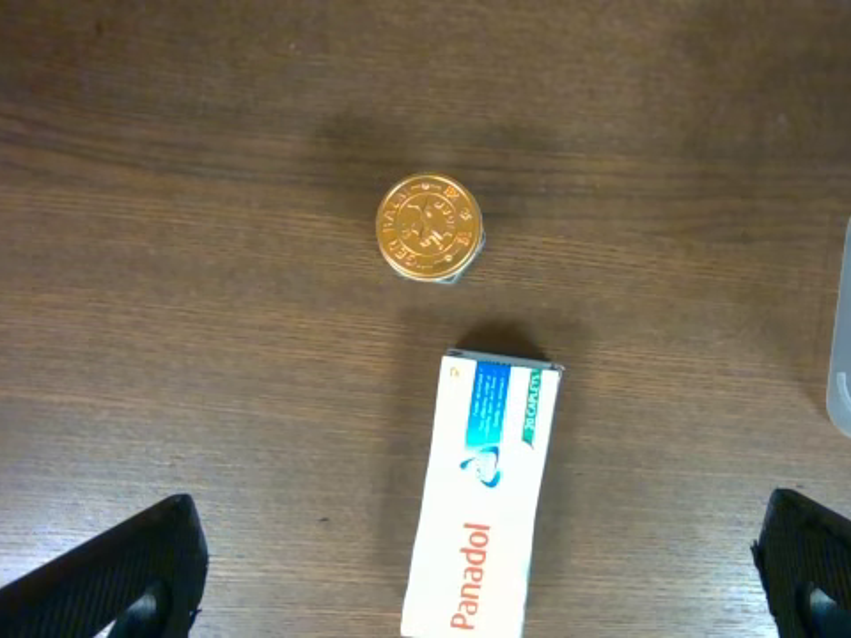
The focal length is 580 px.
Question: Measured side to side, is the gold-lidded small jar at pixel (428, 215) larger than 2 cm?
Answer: Yep

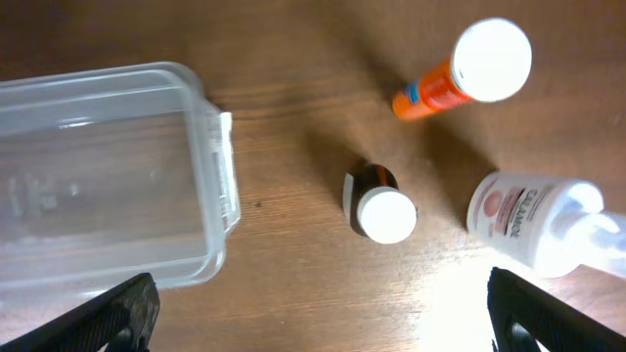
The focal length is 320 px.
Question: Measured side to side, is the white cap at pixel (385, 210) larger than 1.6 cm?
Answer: Yep

